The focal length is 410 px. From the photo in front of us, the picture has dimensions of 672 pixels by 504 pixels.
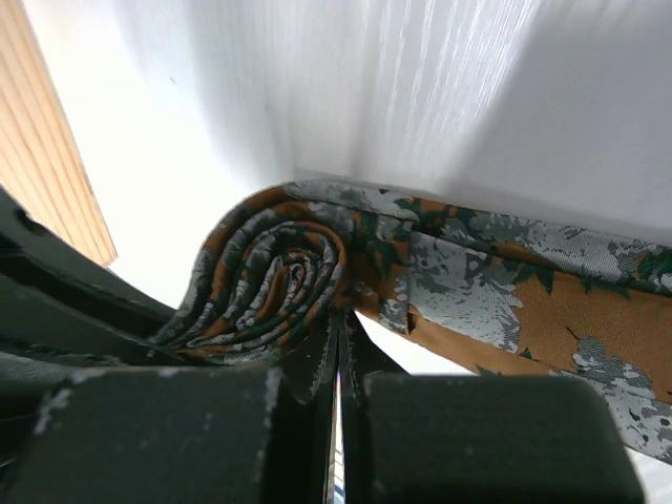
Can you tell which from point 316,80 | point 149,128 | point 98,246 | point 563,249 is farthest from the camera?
point 98,246

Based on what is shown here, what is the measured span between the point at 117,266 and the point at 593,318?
1.224 ft

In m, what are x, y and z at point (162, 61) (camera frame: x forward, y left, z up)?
(0.181, 0.076, 0.083)

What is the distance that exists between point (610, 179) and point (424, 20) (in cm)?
6.3

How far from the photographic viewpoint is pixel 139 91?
203mm

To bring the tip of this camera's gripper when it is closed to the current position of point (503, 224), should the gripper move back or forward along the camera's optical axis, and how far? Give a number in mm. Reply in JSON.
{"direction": "back", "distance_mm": 32}

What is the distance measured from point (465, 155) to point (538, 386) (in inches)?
3.94

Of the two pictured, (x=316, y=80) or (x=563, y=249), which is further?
(x=316, y=80)

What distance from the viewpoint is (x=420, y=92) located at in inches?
4.75

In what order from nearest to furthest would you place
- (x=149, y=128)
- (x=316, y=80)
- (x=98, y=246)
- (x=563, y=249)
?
(x=563, y=249), (x=316, y=80), (x=149, y=128), (x=98, y=246)

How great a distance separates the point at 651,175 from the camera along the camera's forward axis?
0.10 metres

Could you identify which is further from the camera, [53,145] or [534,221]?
[53,145]

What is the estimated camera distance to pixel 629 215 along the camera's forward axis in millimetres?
104

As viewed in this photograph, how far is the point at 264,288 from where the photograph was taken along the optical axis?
139 mm

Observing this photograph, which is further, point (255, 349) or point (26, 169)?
point (26, 169)

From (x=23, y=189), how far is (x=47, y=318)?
22.4 cm

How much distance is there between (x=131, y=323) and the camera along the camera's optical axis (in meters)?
0.11

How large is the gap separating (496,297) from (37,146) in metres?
0.28

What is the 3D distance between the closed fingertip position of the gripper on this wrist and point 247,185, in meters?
0.08

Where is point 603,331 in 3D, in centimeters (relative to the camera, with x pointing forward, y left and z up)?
(10.7, -6.9, -2.1)

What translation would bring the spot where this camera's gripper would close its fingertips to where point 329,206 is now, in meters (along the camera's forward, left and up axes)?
(-0.004, 0.001, 0.033)

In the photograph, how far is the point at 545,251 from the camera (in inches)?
4.39

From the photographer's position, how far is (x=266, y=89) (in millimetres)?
155

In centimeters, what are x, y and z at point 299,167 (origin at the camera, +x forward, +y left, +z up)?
(16.7, 1.5, 3.4)

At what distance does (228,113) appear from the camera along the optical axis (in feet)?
0.57

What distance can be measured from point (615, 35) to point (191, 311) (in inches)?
5.01

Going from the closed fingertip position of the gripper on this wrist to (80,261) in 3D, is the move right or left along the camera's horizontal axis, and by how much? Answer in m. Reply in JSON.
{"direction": "left", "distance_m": 0.065}
